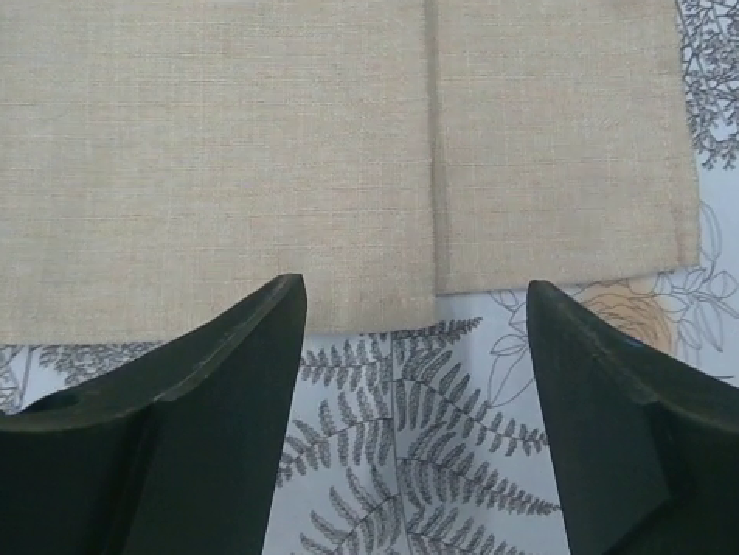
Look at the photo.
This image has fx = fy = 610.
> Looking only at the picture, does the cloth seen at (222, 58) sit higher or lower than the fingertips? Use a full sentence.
The cloth seen at (222, 58) is higher in the picture.
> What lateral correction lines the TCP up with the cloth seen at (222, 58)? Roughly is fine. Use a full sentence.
The horizontal offset in the image from the tool tip to the cloth seen at (222, 58) is 6 centimeters to the left.
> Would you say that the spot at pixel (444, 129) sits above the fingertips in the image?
Yes.
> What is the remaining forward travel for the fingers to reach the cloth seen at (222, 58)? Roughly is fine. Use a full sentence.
Along the gripper's pointing direction, the cloth seen at (222, 58) lies ahead of the fingertips by 8 centimeters.
